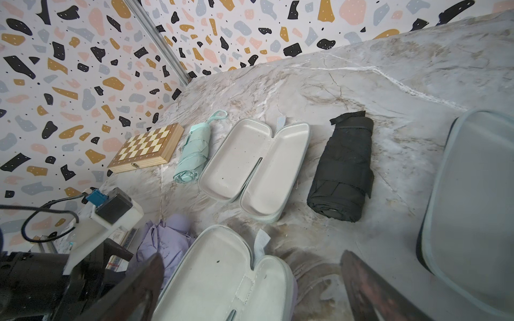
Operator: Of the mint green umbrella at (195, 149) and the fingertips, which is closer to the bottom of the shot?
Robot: The fingertips.
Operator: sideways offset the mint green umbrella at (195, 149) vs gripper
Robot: Left: 13.2 cm.
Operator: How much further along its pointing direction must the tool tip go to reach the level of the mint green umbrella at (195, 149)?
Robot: 30.5 cm.
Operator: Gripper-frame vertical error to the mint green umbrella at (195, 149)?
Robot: Down: 7.4 cm.
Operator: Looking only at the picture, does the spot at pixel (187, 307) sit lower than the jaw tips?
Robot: Yes.
